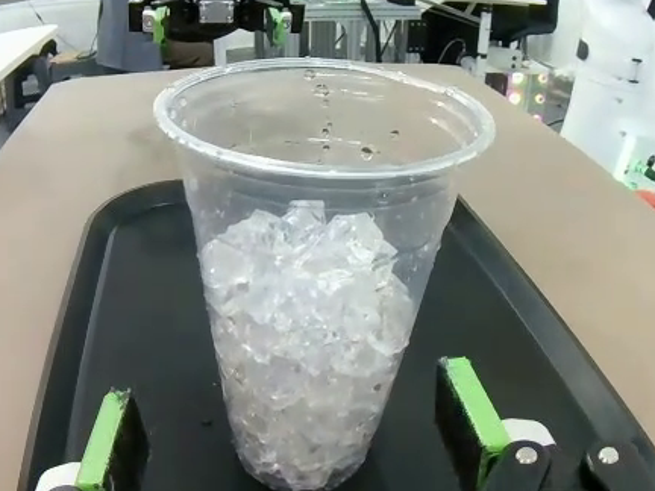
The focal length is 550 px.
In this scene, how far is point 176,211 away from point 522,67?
2.546 meters

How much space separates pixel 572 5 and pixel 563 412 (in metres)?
3.912

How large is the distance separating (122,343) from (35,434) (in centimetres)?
8.0

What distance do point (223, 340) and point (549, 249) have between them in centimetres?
28.8

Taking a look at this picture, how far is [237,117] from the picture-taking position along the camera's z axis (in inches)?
6.69

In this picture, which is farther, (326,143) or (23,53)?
(23,53)

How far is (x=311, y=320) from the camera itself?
0.146m

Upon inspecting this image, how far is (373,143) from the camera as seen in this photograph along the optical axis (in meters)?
0.183

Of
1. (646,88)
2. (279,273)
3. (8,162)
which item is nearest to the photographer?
(279,273)

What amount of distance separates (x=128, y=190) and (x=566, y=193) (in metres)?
0.377

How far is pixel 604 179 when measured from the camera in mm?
486

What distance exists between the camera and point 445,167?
0.407ft

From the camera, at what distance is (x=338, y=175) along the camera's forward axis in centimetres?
11.9

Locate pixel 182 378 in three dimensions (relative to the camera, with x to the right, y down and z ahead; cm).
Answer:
(-7.1, 6.6, 25.8)

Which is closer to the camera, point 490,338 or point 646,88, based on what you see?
point 490,338

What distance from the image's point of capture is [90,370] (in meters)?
0.256

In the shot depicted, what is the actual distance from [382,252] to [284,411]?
0.068 m

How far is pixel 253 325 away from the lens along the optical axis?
151 mm

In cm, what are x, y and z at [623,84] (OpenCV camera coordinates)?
(39.3, -20.9, 62.7)

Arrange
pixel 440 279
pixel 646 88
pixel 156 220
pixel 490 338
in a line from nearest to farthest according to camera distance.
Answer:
pixel 490 338, pixel 440 279, pixel 156 220, pixel 646 88

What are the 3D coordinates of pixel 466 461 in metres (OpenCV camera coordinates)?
(0.032, 0.050, 0.117)

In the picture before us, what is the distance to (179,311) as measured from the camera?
0.984ft
